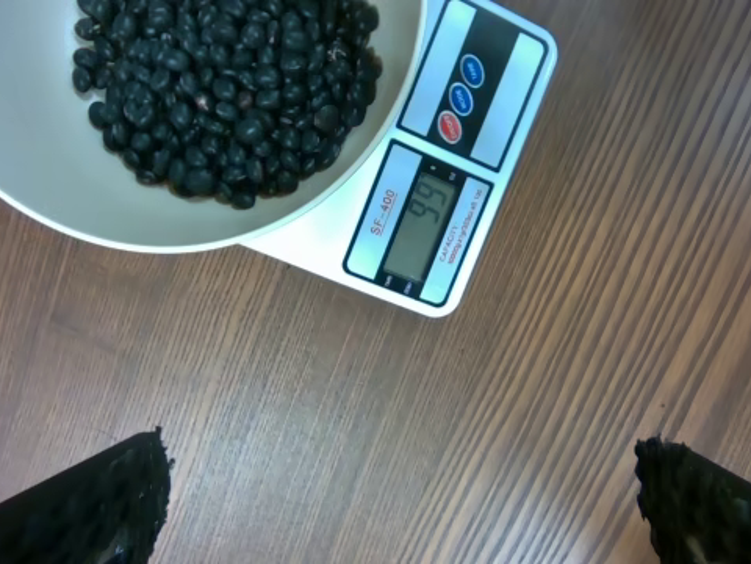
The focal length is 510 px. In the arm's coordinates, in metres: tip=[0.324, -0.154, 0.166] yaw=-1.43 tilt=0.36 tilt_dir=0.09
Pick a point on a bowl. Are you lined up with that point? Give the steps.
Bowl: at (8, 187)
Spot straight below the gripper: (407, 316)
Gap right in the picture: about -0.129 m
Gap up in the picture: about 0.058 m
Picture right, in the arm's axes = (cos(yaw), sin(yaw)) = (cos(-1.43), sin(-1.43)) = (0.140, -0.990)
Picture up, in the arm's axes = (-sin(yaw), cos(yaw)) = (0.990, 0.140)
Move = gap right * picture right + gap up * picture up = -0.129 * (0.140, -0.990) + 0.058 * (0.990, 0.140) = (0.039, 0.136) m
Target = tip + move = (0.324, -0.154) + (0.039, 0.136) = (0.363, -0.018) m
Distance to move = sqrt(0.039^2 + 0.136^2) = 0.141 m
Lined up (within 0.02 m)? 0.141 >= 0.02, so no
